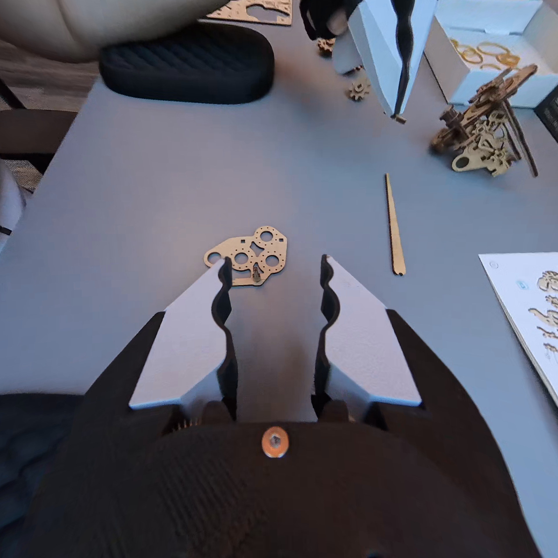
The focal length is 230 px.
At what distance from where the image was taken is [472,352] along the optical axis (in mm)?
159

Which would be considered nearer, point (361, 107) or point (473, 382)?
point (473, 382)

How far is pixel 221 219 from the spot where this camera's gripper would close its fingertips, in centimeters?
7.0

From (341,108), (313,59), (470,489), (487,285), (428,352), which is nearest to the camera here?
(470,489)

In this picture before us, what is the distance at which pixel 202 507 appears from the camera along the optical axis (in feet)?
0.136

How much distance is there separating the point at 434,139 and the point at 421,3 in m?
0.113

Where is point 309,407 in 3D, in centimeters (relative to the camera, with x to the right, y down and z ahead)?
(1.9, 7.8, 14.2)

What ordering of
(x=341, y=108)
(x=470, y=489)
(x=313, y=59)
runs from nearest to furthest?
(x=470, y=489)
(x=341, y=108)
(x=313, y=59)

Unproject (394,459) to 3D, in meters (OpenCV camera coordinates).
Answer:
(0.023, 0.037, 0.047)

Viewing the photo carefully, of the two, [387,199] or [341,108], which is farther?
[341,108]

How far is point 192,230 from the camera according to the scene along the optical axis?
0.187 m

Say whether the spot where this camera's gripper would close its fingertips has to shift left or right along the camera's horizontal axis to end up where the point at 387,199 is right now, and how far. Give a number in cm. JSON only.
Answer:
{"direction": "right", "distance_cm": 9.9}

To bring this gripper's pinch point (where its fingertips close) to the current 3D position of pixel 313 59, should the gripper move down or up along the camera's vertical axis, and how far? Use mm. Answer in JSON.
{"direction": "up", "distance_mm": 263}

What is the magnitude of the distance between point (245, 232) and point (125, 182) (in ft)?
0.380

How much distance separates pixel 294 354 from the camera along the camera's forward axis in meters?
0.153

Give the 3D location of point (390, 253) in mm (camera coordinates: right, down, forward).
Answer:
(89, -20, 188)

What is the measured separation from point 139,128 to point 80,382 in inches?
8.96

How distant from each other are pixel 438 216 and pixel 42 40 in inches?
16.58

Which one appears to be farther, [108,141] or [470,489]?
[108,141]

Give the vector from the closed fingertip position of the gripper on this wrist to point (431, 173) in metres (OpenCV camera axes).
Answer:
(0.148, -0.088, 0.072)

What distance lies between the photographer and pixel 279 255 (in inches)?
7.04

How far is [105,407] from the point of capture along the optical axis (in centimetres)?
6.0

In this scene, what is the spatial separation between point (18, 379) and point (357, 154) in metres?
0.309

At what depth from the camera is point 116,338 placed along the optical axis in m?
0.152

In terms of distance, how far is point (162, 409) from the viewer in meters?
0.060

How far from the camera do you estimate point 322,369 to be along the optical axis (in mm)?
73

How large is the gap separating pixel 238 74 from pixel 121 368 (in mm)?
292
